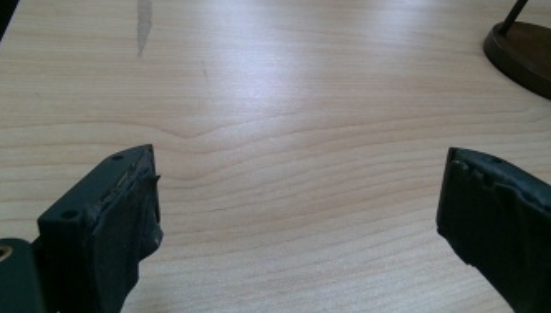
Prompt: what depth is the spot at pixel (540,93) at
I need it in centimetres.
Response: 25.4 centimetres.

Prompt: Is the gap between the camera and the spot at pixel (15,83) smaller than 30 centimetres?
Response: Yes.

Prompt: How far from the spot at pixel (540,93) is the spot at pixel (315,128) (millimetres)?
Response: 179 millimetres.

